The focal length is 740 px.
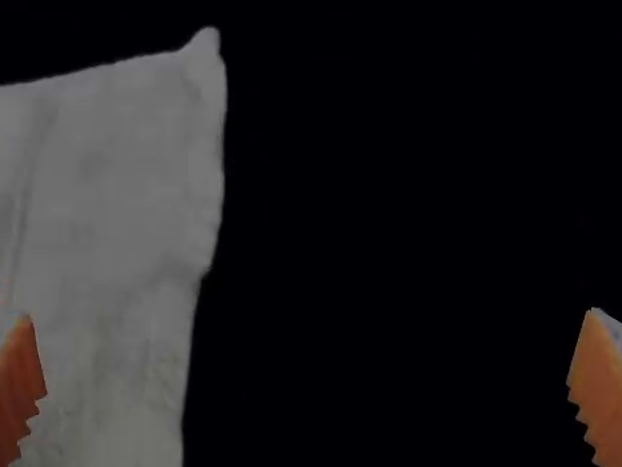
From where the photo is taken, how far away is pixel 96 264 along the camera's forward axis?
0.874 ft

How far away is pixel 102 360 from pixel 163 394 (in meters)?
0.026

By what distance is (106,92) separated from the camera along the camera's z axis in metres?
0.316

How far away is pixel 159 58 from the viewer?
0.322m

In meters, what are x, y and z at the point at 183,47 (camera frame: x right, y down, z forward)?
(-0.058, -0.085, 0.325)

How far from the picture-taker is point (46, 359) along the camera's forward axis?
0.248 meters

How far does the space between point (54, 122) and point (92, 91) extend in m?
0.023

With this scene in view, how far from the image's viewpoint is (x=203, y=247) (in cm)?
26.1

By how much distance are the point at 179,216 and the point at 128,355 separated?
0.188ft

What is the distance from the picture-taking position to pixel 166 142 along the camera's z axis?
29.4cm

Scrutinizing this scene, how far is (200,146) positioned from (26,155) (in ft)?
0.276

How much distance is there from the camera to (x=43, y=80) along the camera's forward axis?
0.329 meters

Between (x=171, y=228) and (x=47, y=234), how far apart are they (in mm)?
54

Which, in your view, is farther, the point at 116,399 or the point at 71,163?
the point at 71,163

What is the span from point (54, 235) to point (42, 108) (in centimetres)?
7.5

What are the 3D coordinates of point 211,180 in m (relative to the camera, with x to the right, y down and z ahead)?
(-0.038, -0.020, 0.278)

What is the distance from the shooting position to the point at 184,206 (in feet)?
0.899

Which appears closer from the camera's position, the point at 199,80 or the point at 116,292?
the point at 116,292

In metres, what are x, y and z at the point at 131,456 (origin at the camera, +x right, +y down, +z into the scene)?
(-0.058, 0.073, 0.225)

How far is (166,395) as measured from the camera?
0.768ft
